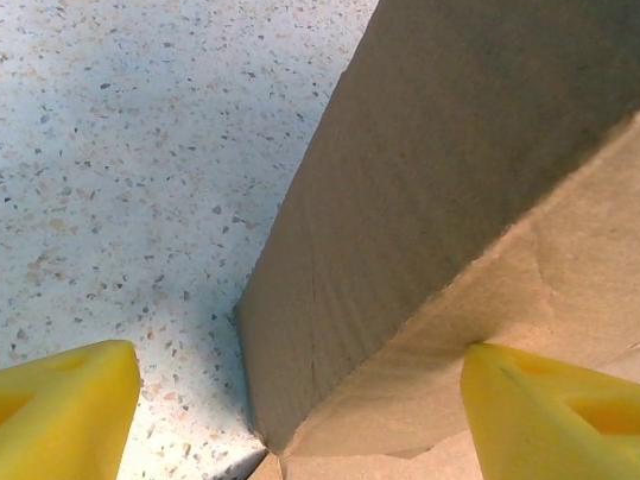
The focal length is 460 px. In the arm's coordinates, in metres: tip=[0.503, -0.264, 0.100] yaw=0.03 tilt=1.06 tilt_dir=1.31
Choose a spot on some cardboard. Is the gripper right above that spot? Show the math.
Cardboard: at (479, 196)
Where the gripper would land: (191, 401)
Error right in the picture ≈ 0.002 m
Error up in the picture ≈ 0.015 m
Picture right, in the arm's axes = (cos(yaw), sin(yaw)) = (cos(0.03), sin(0.03)) = (1.000, 0.030)
Picture up, in the arm's axes = (-sin(yaw), cos(yaw)) = (-0.030, 1.000)
Move = error right * picture right + error up * picture up = 0.002 * (1.000, 0.030) + 0.015 * (-0.030, 1.000) = (0.002, 0.015) m
Goal = tip + move = (0.503, -0.264) + (0.002, 0.015) = (0.505, -0.249) m
Distance to move = sqrt(0.002^2 + 0.015^2) = 0.015 m
Lined up (within 0.02 m)? 0.015 < 0.02, so yes
